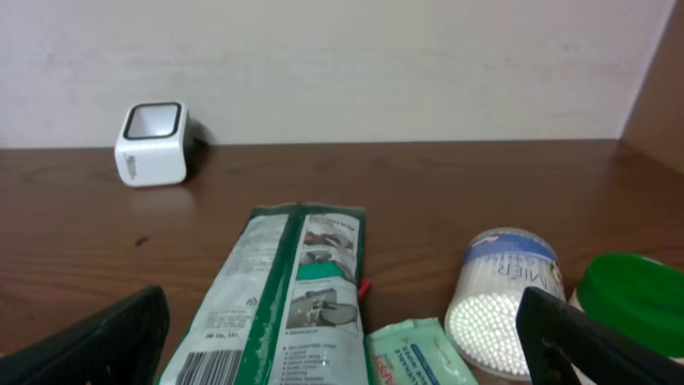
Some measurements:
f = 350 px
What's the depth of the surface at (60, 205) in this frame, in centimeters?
44.8cm

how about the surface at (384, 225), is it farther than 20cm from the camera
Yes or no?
yes

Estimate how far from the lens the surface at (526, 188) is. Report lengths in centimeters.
48.6cm

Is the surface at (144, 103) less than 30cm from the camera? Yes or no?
no

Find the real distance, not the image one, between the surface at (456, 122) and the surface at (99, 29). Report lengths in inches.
23.2in

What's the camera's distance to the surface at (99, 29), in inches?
20.3in

